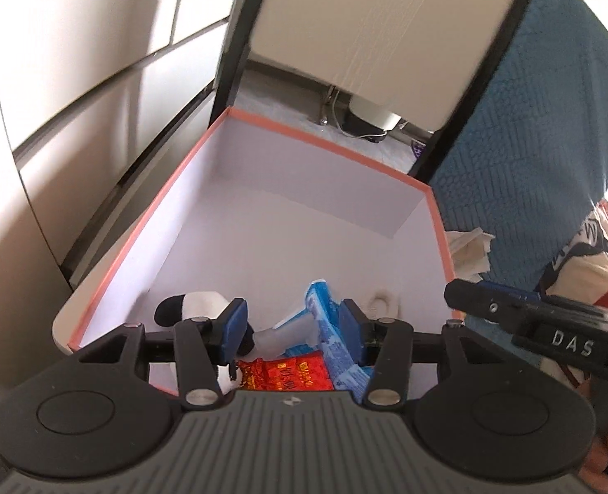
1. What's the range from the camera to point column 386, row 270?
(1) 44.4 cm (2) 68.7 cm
(1)
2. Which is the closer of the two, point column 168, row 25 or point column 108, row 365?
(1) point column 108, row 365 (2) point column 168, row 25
(1)
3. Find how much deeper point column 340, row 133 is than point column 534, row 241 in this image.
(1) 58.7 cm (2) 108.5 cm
(2)
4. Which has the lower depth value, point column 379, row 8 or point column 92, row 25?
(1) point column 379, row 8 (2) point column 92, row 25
(2)
